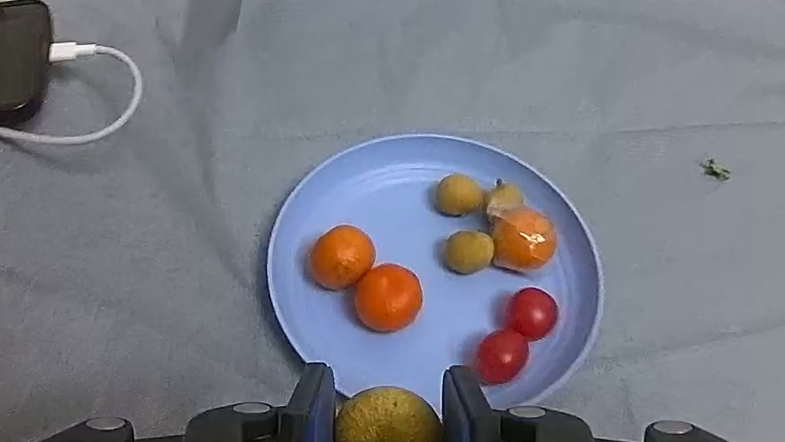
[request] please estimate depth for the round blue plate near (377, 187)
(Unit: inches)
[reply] approx. 17.0 in
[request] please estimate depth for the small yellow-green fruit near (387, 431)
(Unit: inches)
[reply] approx. 4.8 in
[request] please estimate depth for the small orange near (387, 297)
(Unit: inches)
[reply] approx. 14.4 in
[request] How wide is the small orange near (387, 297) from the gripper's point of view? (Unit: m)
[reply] approx. 0.038 m
